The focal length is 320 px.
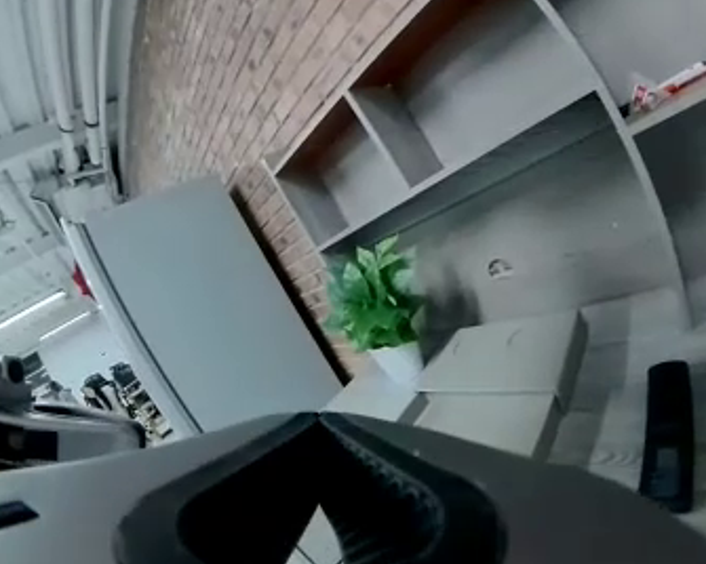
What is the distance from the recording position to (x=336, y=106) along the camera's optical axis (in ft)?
1.732

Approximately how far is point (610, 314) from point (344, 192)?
2.031 feet

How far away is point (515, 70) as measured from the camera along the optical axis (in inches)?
16.57

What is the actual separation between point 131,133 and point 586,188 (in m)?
2.470

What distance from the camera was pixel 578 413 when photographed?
35.1cm

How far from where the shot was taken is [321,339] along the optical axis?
125.0cm

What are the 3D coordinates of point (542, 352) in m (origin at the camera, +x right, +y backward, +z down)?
(0.272, -0.427, 0.102)

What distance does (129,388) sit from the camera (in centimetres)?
353.0

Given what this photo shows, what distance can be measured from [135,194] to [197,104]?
1812 mm

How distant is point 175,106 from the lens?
1171 mm

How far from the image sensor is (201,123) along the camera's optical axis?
109.8cm

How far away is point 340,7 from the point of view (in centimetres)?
53.9

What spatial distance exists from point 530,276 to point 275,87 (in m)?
0.788

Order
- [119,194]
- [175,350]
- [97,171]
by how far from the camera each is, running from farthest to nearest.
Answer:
1. [119,194]
2. [97,171]
3. [175,350]

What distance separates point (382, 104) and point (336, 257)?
37.0 cm

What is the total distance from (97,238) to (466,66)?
103.4 centimetres

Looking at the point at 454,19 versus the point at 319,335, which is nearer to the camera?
the point at 454,19

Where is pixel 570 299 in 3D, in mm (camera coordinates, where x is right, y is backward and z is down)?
(411, -553, 38)

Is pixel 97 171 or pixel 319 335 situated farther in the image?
pixel 97 171

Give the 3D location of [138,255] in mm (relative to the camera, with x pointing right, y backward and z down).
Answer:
(-652, -838, -74)

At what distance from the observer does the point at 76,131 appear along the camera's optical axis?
1.505 m

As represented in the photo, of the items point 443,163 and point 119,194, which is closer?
point 443,163

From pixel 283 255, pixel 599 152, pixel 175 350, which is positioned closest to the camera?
pixel 599 152
